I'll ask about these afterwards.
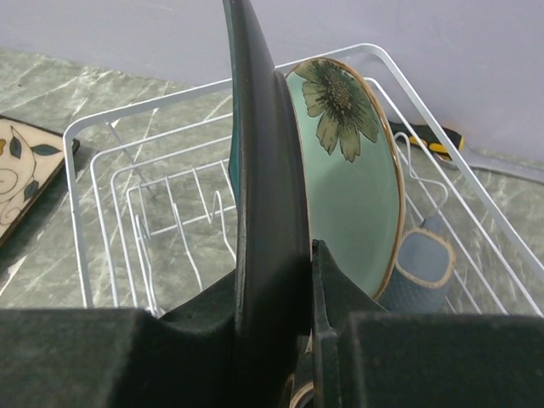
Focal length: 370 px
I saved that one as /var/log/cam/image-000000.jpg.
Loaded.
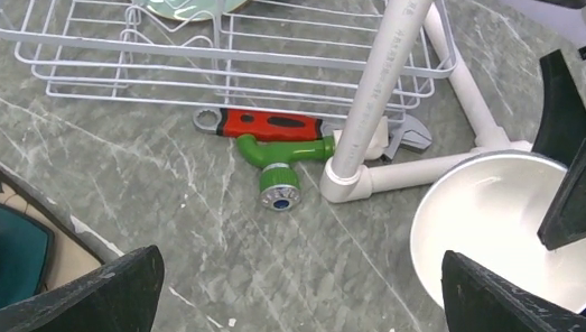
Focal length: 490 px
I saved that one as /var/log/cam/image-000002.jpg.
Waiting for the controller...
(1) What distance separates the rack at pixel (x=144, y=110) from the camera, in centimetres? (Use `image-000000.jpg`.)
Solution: It's 34.2 cm away.
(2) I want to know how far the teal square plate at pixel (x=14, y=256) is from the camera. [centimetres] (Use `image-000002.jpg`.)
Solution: 38.9 cm or so.
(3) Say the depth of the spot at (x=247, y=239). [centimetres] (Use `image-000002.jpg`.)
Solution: Maybe 45.4 cm.
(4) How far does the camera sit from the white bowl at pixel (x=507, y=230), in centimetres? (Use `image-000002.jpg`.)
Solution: 29.7 cm, roughly.
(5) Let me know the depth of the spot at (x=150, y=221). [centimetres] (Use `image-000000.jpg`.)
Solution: Estimated at 41.2 cm.
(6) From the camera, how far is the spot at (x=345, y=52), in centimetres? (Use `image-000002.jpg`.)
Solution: It's 60.1 cm away.
